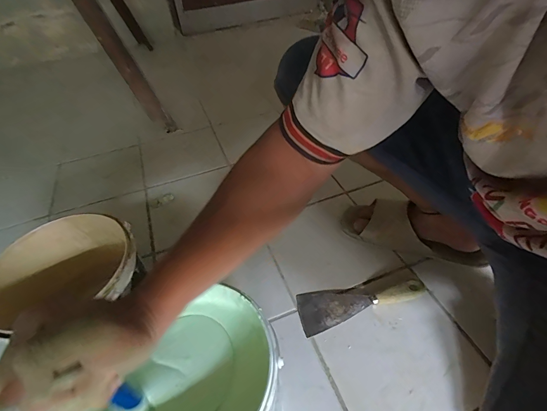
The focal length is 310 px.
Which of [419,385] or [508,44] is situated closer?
[508,44]

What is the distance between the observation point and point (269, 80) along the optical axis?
6.577 feet

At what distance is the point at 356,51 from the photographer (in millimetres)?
230

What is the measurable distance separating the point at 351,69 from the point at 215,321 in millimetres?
298

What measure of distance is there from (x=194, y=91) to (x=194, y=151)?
106.3cm

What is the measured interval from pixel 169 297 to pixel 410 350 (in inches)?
15.27

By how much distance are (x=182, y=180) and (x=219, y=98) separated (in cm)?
128.4

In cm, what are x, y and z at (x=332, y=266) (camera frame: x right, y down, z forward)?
(11.0, 11.4, 58.3)

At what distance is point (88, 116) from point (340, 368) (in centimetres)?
134.2

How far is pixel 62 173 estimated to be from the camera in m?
0.800

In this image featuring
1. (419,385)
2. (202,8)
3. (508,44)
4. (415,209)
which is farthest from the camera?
(202,8)

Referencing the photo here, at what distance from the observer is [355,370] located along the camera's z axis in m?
0.455

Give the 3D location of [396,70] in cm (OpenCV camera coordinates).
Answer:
(9.0, -9.9, 23.1)

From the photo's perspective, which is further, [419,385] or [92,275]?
[92,275]

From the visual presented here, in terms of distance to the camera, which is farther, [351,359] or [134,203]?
[134,203]

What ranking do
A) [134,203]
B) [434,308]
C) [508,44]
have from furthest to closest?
[134,203] → [434,308] → [508,44]

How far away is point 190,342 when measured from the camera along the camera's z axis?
348 millimetres

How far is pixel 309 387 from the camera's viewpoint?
0.437m

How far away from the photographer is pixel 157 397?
0.307 meters

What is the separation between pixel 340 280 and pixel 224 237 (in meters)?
0.348

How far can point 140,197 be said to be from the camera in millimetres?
742

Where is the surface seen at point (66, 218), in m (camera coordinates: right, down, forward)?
(-0.295, 0.019, 0.448)

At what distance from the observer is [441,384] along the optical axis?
17.02 inches
